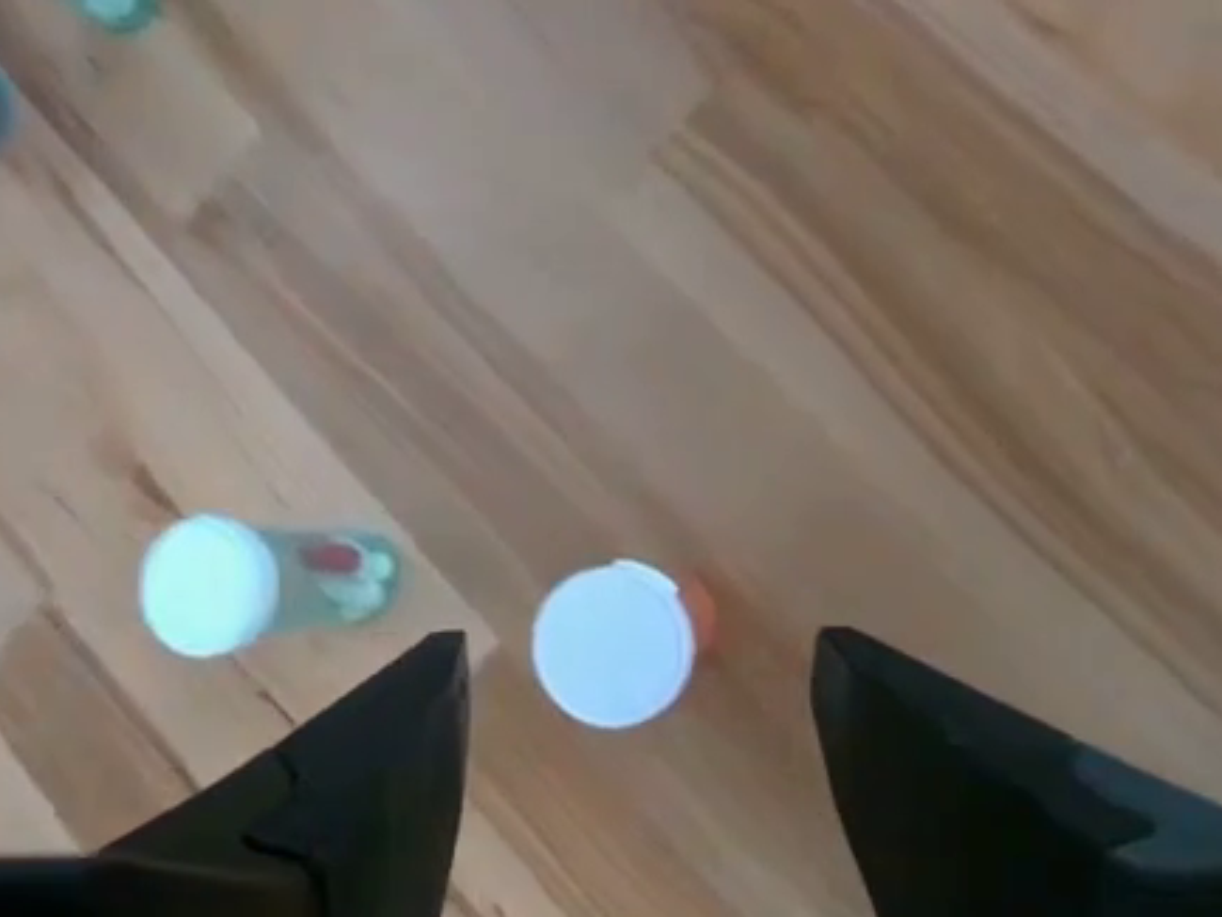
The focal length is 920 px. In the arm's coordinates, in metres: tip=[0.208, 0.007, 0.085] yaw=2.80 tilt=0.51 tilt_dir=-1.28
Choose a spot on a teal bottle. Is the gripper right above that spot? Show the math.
Teal bottle: at (227, 585)
Going straight down, the gripper lands at: (758, 611)
Gap right in the image ≈ -0.091 m
Gap up in the image ≈ 0.007 m
Image right, in the arm's axes = (cos(yaw), sin(yaw)) = (cos(2.80), sin(2.80)) = (-0.942, 0.335)
Image up, in the arm's axes = (-sin(yaw), cos(yaw)) = (-0.335, -0.942)
Move = gap right · image right + gap up · image up = -0.091 · (-0.942, 0.335) + 0.007 · (-0.335, -0.942) = (0.083, -0.037) m
Goal = tip + move = (0.208, 0.007) + (0.083, -0.037) = (0.291, -0.030) m
Distance to move = √(0.083² + (-0.037)²) = 0.091 m
Lined up (within 0.02 m)? 0.091 ≥ 0.02, so no
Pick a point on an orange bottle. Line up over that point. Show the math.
Orange bottle: at (622, 644)
Going straight down, the gripper lands at: (758, 611)
Gap right in the image ≈ -0.014 m
Gap up in the image ≈ -0.001 m
Image right, in the arm's axes = (cos(yaw), sin(yaw)) = (cos(2.80), sin(2.80)) = (-0.942, 0.335)
Image up, in the arm's axes = (-sin(yaw), cos(yaw)) = (-0.335, -0.942)
Move = gap right · image right + gap up · image up = -0.014 · (-0.942, 0.335) + (-0.001) · (-0.335, -0.942) = (0.014, -0.004) m
Goal = tip + move = (0.208, 0.007) + (0.014, -0.004) = (0.222, 0.003) m
Distance to move = √(0.014² + (-0.004)²) = 0.015 m
Lined up already (within 0.02 m)? 0.015 < 0.02, so yes
